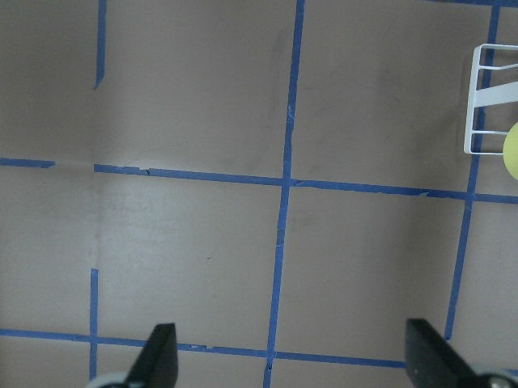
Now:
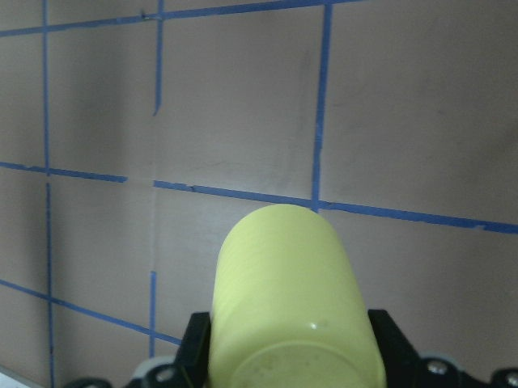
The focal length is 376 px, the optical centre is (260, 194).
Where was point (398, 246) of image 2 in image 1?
[361, 216]
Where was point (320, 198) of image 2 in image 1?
[291, 176]
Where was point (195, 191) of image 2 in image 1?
[150, 174]
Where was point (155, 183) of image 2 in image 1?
[97, 167]
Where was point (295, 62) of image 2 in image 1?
[266, 43]
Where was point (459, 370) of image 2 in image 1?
on the gripper
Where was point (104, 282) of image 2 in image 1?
[20, 291]
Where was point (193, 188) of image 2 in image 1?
[147, 172]
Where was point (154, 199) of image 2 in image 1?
[93, 185]
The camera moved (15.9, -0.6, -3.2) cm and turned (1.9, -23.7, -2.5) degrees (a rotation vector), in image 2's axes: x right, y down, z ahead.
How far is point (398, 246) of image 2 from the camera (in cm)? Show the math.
Same point in image 1: (361, 216)
Lens distortion: small
With the camera's turn undone = (361, 216) rotated by (-1.9, 23.7, 2.5) degrees = (560, 245)
Disparity in x = 560 - 398 = 162 px
Pixels from centre = 560 - 260 = 300 px
Depth = (focal length · move right - pixels from centre · move ahead) / disparity = (376 · 15.9 - 300 · (-3.2)) / 162 = (5978.4 - (-960)) / 162 = 6938.4 / 162 = 42.8 cm
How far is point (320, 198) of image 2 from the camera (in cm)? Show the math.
Same point in image 1: (291, 176)
Lens distortion: small
With the camera's turn undone = (291, 176) rotated by (-1.9, 23.7, 2.5) degrees = (464, 192)
Disparity in x = 464 - 320 = 144 px
Pixels from centre = 464 - 260 = 204 px
Depth = (focal length · move right - pixels from centre · move ahead) / disparity = (376 · 15.9 - 204 · (-3.2)) / 144 = (5978.4 - (-652.8)) / 144 = 6631.2 / 144 = 46.0 cm
